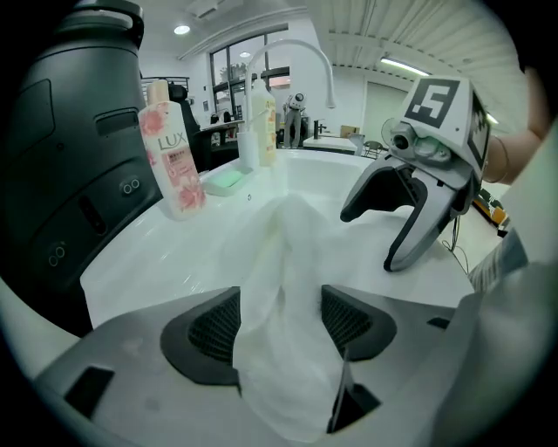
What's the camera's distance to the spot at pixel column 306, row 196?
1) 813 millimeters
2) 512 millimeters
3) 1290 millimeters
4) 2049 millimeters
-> 2
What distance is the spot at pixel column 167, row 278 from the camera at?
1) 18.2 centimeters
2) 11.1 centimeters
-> 2
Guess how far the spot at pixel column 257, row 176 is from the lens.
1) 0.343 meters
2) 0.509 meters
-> 1
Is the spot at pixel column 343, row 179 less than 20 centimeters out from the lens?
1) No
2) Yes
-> 1
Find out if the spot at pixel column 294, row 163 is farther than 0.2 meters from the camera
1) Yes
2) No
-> 1
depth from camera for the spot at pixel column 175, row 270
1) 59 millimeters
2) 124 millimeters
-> 2
